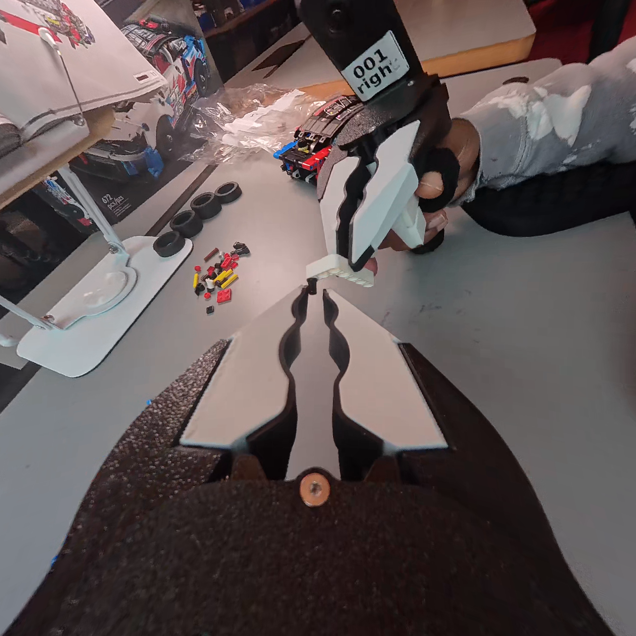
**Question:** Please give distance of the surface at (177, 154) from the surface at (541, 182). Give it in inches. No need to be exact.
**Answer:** 25 in

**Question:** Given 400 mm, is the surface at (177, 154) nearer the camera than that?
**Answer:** No

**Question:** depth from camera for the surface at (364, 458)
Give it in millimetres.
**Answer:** 73 mm

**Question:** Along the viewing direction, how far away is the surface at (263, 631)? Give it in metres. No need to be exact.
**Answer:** 0.04 m

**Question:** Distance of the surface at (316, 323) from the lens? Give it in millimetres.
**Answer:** 257 mm

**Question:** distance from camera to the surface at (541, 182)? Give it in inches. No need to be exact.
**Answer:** 10 in

